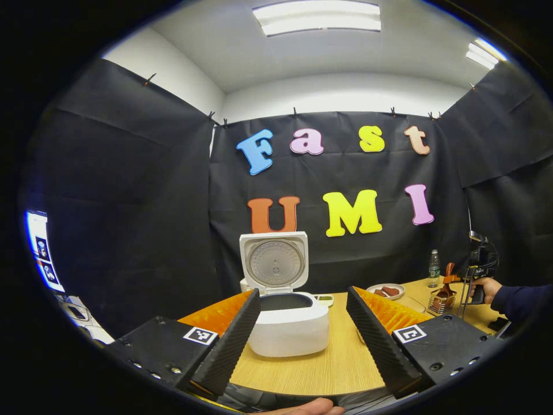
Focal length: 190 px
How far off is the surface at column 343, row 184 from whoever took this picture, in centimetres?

I'd say 109.2 centimetres.

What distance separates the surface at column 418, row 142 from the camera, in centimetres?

99.0 centimetres.

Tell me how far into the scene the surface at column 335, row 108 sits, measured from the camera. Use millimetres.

1189 millimetres from the camera.

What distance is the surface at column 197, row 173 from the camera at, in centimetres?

I'd estimate 107.6 centimetres.

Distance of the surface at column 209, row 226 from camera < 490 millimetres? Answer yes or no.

No.

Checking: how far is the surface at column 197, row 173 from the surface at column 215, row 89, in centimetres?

Around 161.2 centimetres.

